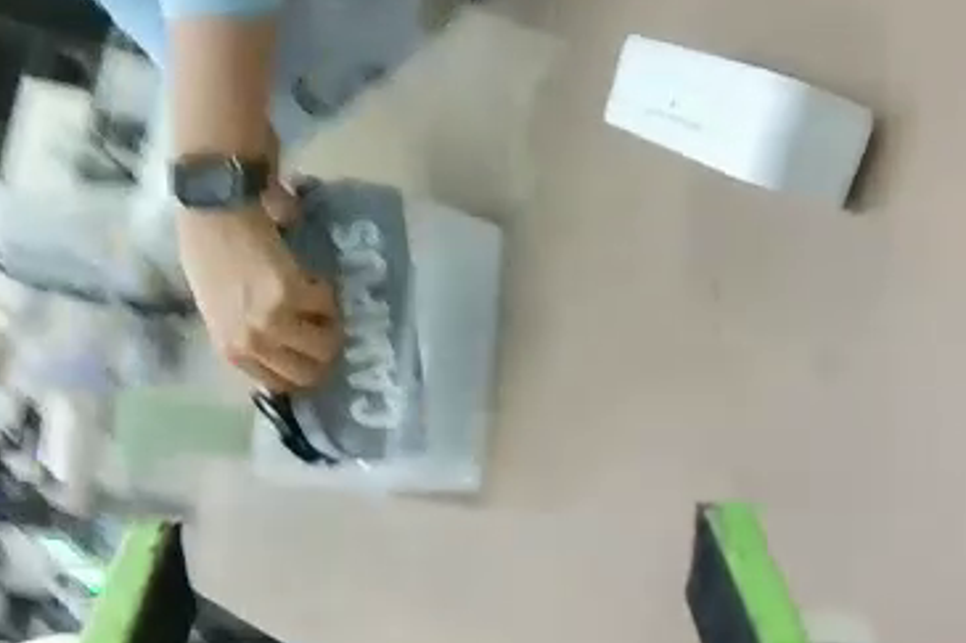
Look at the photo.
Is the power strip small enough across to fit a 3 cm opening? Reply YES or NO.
NO
